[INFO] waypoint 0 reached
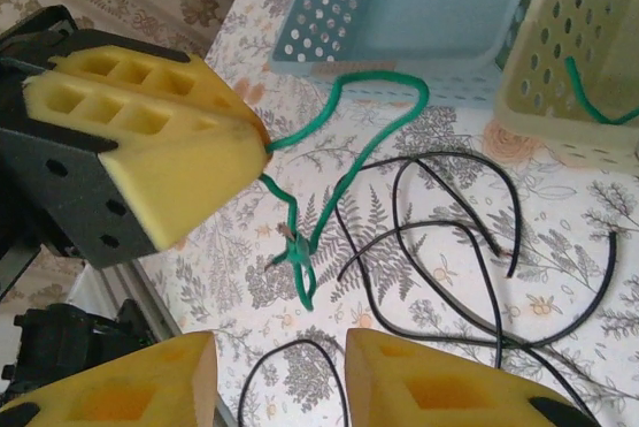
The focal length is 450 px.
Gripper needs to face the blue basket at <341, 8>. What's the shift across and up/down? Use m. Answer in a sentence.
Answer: Translate 0.064 meters right and 0.040 meters up.
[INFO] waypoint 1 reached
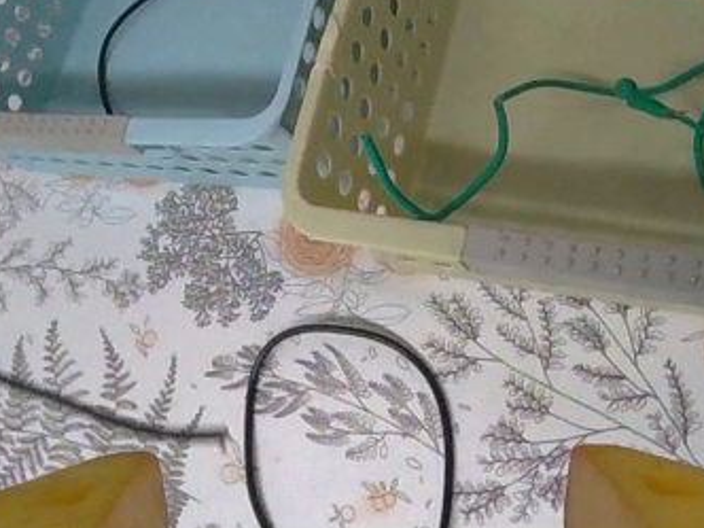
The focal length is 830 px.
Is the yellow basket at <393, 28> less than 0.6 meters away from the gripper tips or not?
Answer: yes
